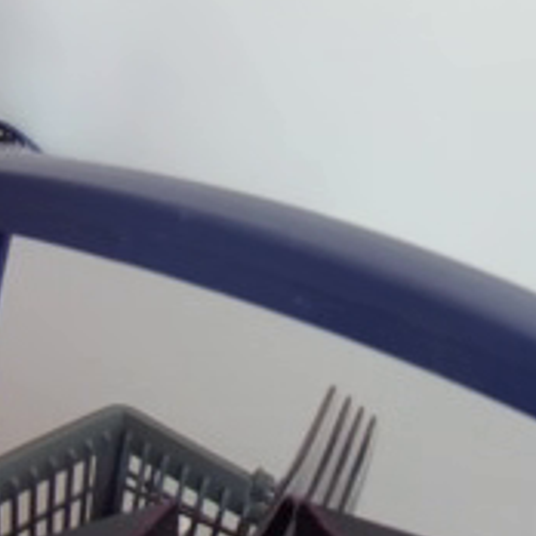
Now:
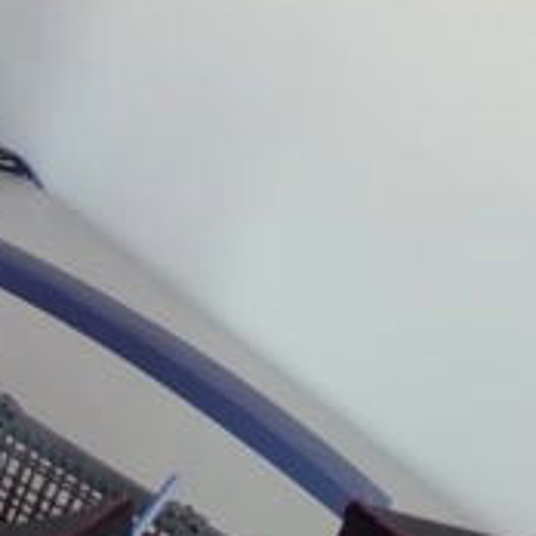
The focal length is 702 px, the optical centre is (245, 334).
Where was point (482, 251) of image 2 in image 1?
out of view
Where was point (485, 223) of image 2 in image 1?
out of view
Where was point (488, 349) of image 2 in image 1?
out of view
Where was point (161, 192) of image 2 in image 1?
[186, 123]
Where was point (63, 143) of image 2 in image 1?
[52, 95]
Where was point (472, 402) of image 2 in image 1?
out of view
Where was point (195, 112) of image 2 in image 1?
[204, 18]
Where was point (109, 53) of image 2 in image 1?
out of view
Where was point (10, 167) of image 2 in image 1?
out of view
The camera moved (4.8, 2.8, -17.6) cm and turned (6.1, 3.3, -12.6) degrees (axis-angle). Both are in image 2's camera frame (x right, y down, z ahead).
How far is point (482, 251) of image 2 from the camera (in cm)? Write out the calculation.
In image 1: out of view, so can't triangulate
Depth by eye ≈ 72.4 cm
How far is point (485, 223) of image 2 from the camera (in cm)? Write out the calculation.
In image 1: out of view, so can't triangulate
Depth by eye ≈ 72.0 cm
